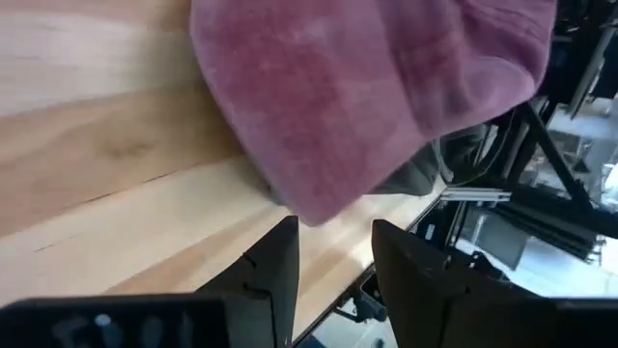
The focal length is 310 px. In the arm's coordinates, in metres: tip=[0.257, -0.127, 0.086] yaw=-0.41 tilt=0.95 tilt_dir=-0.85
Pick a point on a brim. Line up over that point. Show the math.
Brim: at (319, 197)
Spot straight below the gripper: (180, 137)
Offset right in the image ≈ 0.045 m
Offset up in the image ≈ -0.043 m
Image right, in the arm's axes = (cos(yaw), sin(yaw)) = (cos(-0.41), sin(-0.41)) = (0.917, -0.399)
Image up, in the arm's axes = (-sin(yaw), cos(yaw)) = (0.399, 0.917)
Move = offset right × image right + offset up × image up = 0.045 × (0.917, -0.399) + (-0.043) × (0.399, 0.917) = (0.024, -0.057) m
Target = tip + move = (0.257, -0.127) + (0.024, -0.057) = (0.281, -0.184) m
Length of the move = √(0.024² + (-0.057)²) = 0.062 m
Lined up to begin with (within 0.02 m)? 0.062 ≥ 0.02, so no
